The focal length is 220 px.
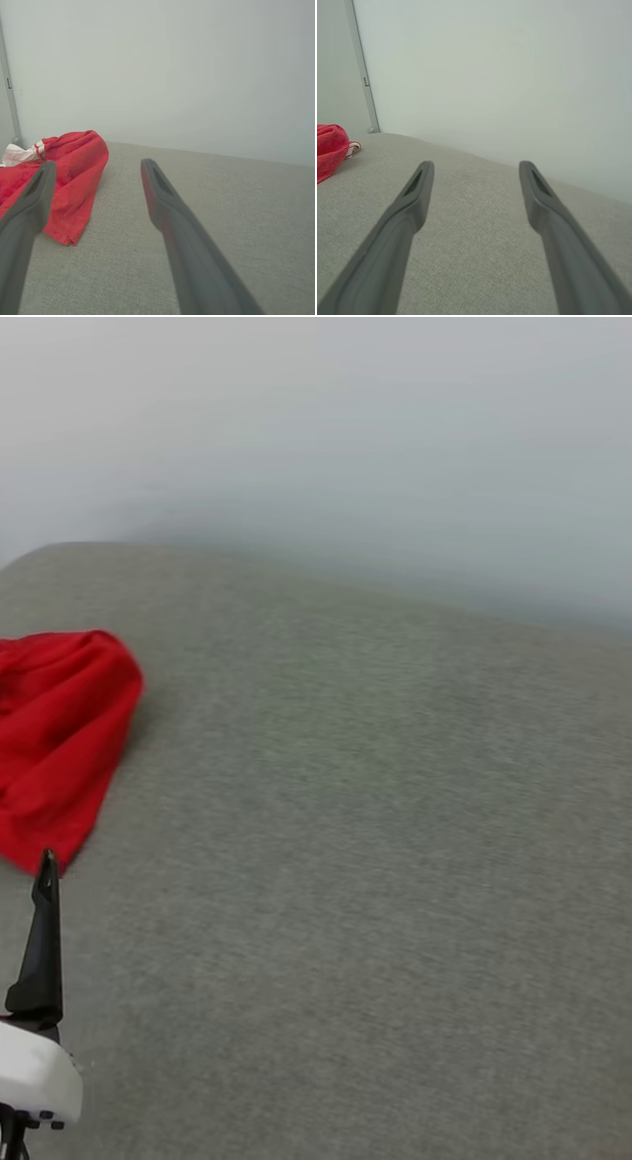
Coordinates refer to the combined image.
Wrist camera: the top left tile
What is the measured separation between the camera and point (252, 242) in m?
0.29

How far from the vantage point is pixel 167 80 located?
646 millimetres

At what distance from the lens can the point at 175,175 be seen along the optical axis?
0.41 metres

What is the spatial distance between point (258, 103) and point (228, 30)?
211 millimetres

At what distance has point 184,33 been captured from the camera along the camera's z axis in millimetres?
591

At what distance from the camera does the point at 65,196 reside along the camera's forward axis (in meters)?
0.27

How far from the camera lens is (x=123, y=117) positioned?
0.70 m

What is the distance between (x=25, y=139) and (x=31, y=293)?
28.91 inches

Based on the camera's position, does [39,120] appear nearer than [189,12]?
No

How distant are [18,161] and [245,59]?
60.5 centimetres

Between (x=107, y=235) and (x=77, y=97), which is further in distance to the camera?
(x=77, y=97)

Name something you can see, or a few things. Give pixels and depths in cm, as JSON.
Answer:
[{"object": "garment", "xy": [74, 184], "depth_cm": 28.3}]

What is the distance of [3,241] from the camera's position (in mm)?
56

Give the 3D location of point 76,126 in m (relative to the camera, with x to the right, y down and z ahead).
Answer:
(-0.288, -0.110, 0.732)

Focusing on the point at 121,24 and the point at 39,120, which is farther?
the point at 39,120

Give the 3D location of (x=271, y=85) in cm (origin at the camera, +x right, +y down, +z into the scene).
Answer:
(29.9, -19.5, 64.0)

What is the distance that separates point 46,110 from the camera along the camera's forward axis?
711 millimetres

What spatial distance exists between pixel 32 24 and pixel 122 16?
11.49 inches
